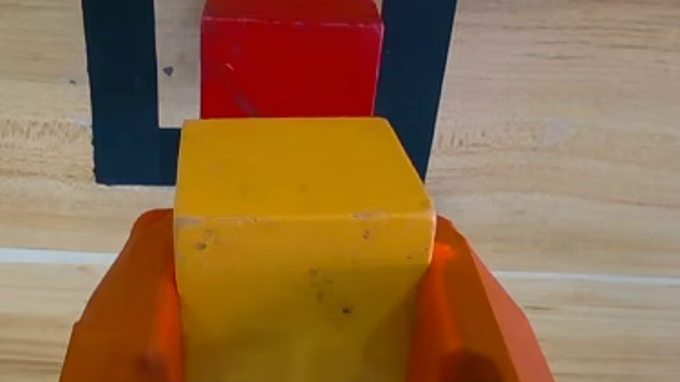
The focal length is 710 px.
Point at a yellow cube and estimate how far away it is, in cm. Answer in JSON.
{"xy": [302, 212], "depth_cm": 11.3}
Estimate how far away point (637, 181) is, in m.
0.21
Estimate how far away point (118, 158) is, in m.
0.22
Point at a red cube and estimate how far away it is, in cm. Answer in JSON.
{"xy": [290, 46], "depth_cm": 15.6}
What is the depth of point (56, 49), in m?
0.20
